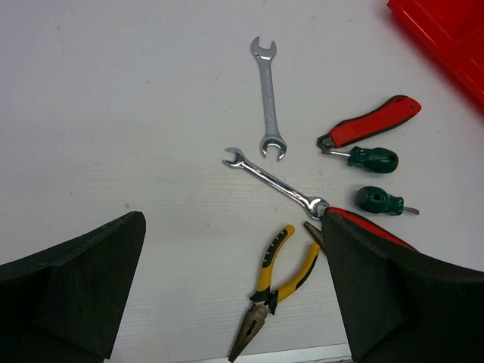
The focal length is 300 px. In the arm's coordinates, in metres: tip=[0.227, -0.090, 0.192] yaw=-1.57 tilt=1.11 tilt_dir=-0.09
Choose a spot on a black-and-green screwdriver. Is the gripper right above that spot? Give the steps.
Black-and-green screwdriver: pixel (372, 200)
Spot straight below the gripper: (207, 236)
Offset right in the picture ≈ 0.193 m
Offset up in the picture ≈ 0.042 m
Picture right, in the arm's axes = (cos(yaw), sin(yaw)) = (cos(-1.57), sin(-1.57)) = (0.001, -1.000)
Picture up, in the arm's axes = (-sin(yaw), cos(yaw)) = (1.000, 0.001)
Move = offset right × picture right + offset up × picture up = 0.193 × (0.001, -1.000) + 0.042 × (1.000, 0.001) = (0.042, -0.193) m
Target = tip + move = (0.227, -0.090) + (0.042, -0.193) = (0.269, -0.283) m
Distance to move = √(0.042² + (-0.193)²) = 0.198 m
Lined up (within 0.02 m)? 0.198 ≥ 0.02, so no
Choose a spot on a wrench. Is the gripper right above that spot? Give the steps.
Wrench: pixel (310, 203)
Spot straight below the gripper: (207, 236)
Offset right in the picture ≈ 0.125 m
Offset up in the picture ≈ 0.040 m
Picture right, in the arm's axes = (cos(yaw), sin(yaw)) = (cos(-1.57), sin(-1.57)) = (0.001, -1.000)
Picture up, in the arm's axes = (-sin(yaw), cos(yaw)) = (1.000, 0.001)
Move = offset right × picture right + offset up × picture up = 0.125 × (0.001, -1.000) + 0.040 × (1.000, 0.001) = (0.040, -0.125) m
Target = tip + move = (0.227, -0.090) + (0.040, -0.125) = (0.267, -0.215) m
Distance to move = √(0.040² + (-0.125)²) = 0.131 m
Lined up (within 0.02 m)? 0.131 ≥ 0.02, so no
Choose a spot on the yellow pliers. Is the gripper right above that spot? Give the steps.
Yellow pliers: pixel (266, 300)
Spot straight below the gripper: (207, 236)
Offset right in the picture ≈ 0.067 m
Offset up in the picture ≈ -0.071 m
Picture right, in the arm's axes = (cos(yaw), sin(yaw)) = (cos(-1.57), sin(-1.57)) = (0.001, -1.000)
Picture up, in the arm's axes = (-sin(yaw), cos(yaw)) = (1.000, 0.001)
Move = offset right × picture right + offset up × picture up = 0.067 × (0.001, -1.000) + (-0.071) × (1.000, 0.001) = (-0.071, -0.067) m
Target = tip + move = (0.227, -0.090) + (-0.071, -0.067) = (0.156, -0.157) m
Distance to move = √((-0.071)² + (-0.067)²) = 0.098 m
Lined up (within 0.02 m)? 0.098 ≥ 0.02, so no
